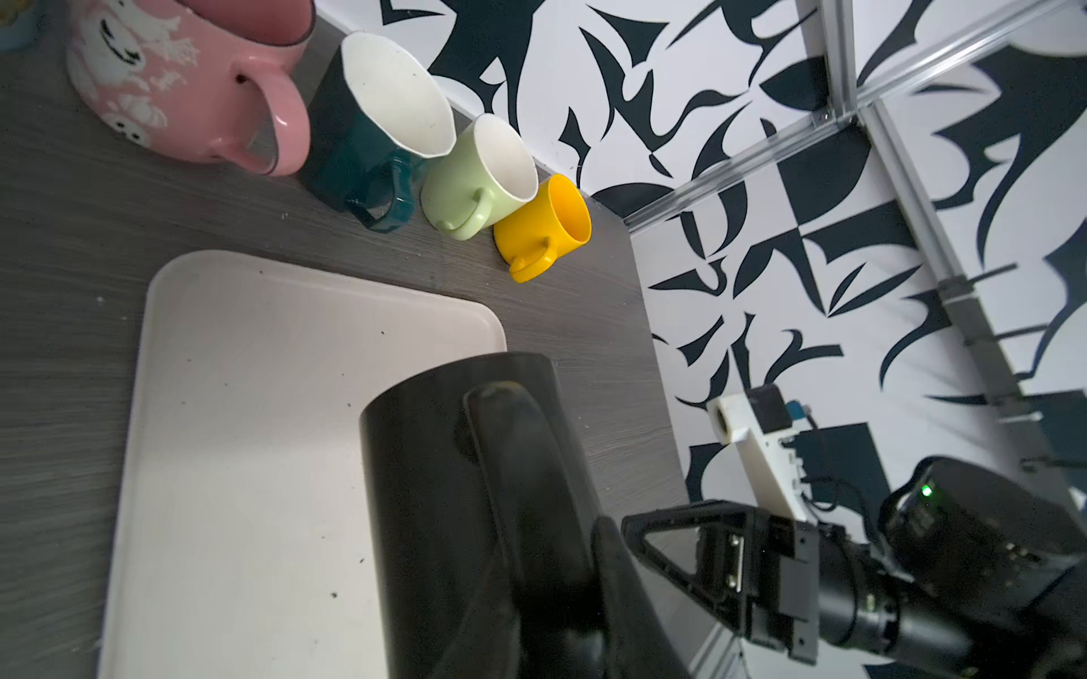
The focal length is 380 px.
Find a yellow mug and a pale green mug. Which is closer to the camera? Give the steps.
Yellow mug: pixel (549, 227), depth ~ 41.4 cm
Pale green mug: pixel (481, 182), depth ~ 33.5 cm
Depths: 33.5 < 41.4
Closer: pale green mug
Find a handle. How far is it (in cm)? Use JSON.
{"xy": [266, 74], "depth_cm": 19.3}
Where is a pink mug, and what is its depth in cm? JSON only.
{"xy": [175, 69], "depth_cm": 18.9}
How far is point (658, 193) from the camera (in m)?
0.818
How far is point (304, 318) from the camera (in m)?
0.276
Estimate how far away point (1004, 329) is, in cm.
51.5
